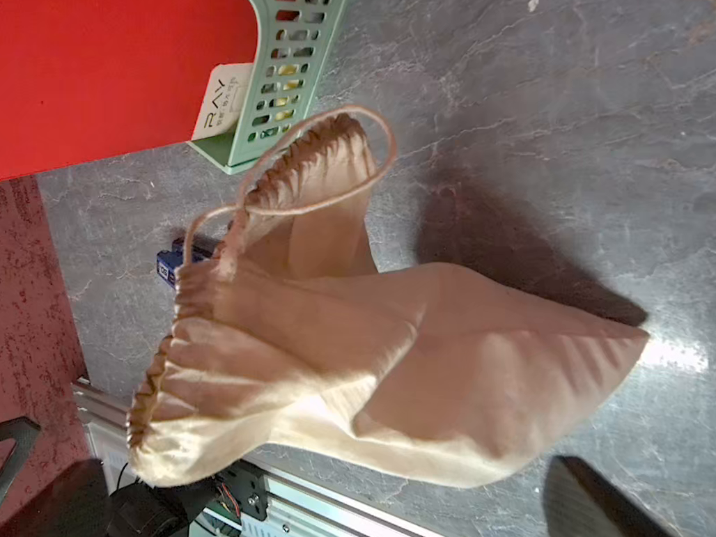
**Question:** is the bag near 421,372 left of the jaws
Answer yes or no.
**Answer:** no

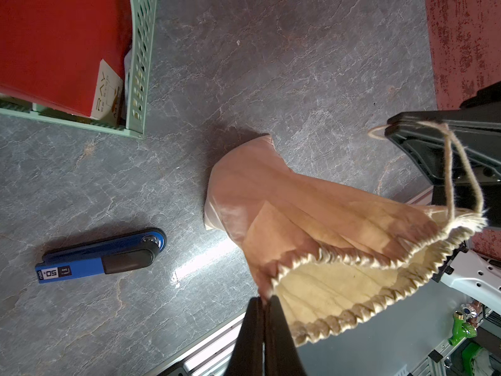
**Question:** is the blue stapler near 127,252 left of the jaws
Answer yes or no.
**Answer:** yes

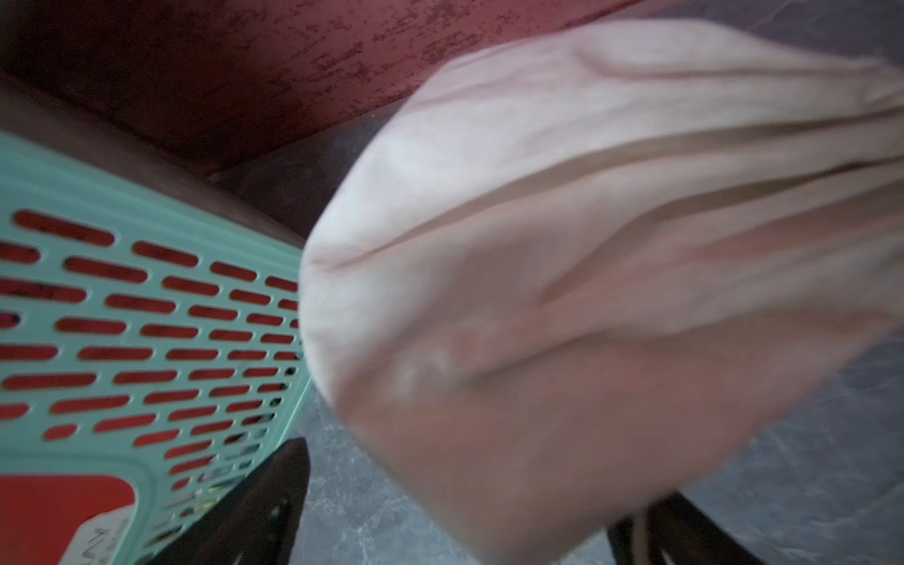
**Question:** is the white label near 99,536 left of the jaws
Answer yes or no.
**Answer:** yes

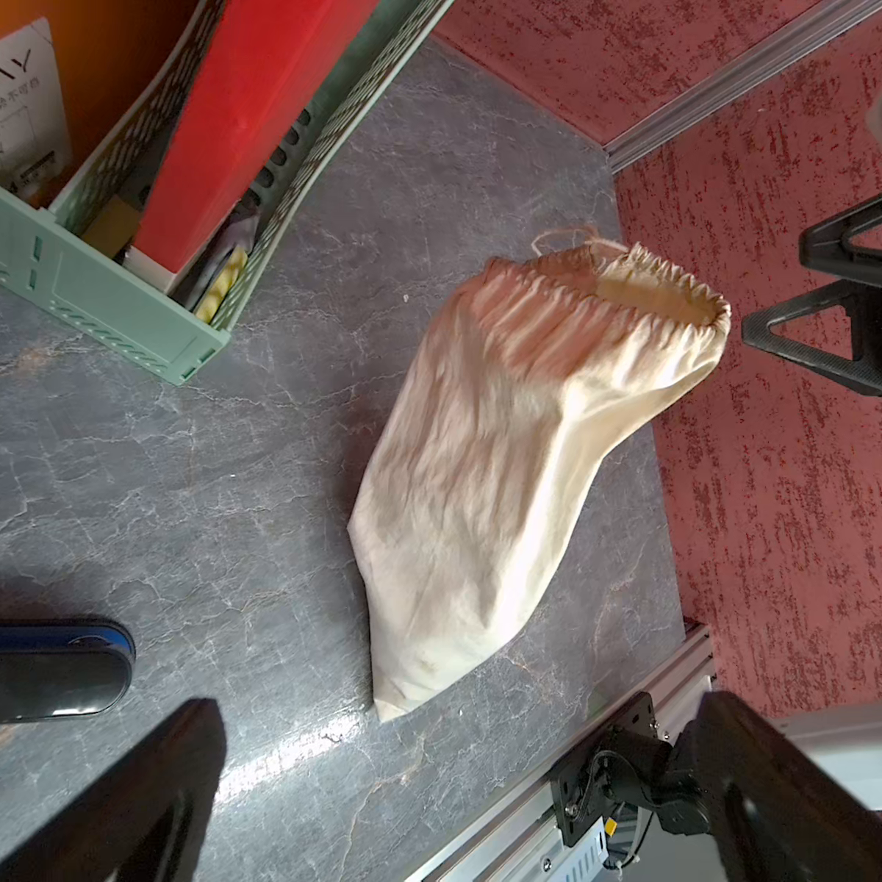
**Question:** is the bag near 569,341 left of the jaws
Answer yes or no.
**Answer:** no

